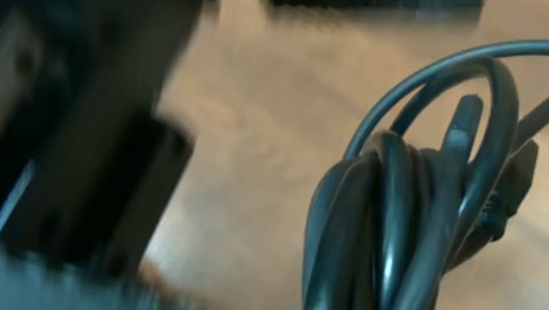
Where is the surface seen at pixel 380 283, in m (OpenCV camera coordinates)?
(0.016, 0.019, 0.074)

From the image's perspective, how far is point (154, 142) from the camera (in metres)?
0.156

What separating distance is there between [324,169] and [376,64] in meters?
0.126

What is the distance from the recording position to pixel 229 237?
1.813 ft

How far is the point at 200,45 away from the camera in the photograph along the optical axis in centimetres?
73.8

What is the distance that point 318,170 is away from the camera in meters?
0.523

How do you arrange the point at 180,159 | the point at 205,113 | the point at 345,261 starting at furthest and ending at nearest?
1. the point at 205,113
2. the point at 180,159
3. the point at 345,261

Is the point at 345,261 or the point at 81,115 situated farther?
the point at 81,115

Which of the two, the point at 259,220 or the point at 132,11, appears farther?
the point at 259,220

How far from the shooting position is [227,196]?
580mm

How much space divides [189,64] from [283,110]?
0.663 feet

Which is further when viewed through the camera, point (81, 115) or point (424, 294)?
point (81, 115)

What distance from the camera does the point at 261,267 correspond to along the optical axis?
51.1 centimetres

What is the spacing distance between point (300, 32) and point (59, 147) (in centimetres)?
52.5

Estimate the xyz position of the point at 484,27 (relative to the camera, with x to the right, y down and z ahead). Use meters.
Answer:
(0.205, -0.125, 0.483)

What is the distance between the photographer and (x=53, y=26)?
126 mm

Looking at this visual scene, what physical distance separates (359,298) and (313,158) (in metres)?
0.466

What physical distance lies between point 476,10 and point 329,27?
1.602 ft

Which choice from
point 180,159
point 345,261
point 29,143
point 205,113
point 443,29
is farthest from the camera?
point 205,113

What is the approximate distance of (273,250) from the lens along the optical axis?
0.511 m

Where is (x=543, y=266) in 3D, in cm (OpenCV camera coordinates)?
(20.2, 8.3, 35.7)

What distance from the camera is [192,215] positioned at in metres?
0.599

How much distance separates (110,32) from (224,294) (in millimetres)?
424
